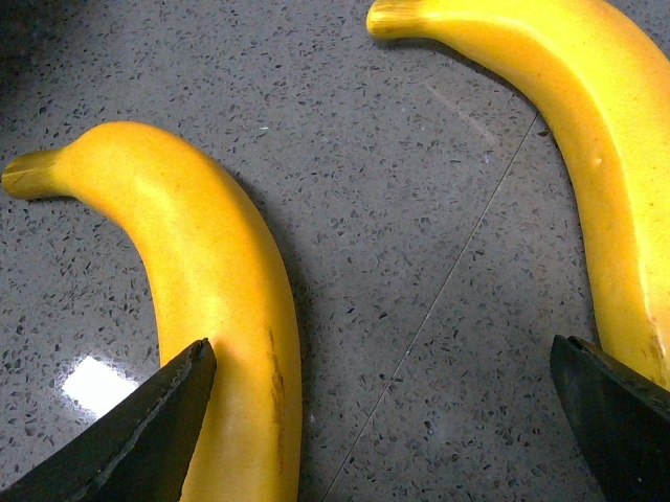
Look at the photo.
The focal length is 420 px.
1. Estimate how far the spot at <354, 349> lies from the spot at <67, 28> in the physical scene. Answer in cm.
19.0 cm.
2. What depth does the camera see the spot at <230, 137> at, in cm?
16.8 cm.
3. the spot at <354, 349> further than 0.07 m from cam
Yes.
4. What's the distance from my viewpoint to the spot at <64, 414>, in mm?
134 mm.
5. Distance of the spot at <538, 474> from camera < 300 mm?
Yes.
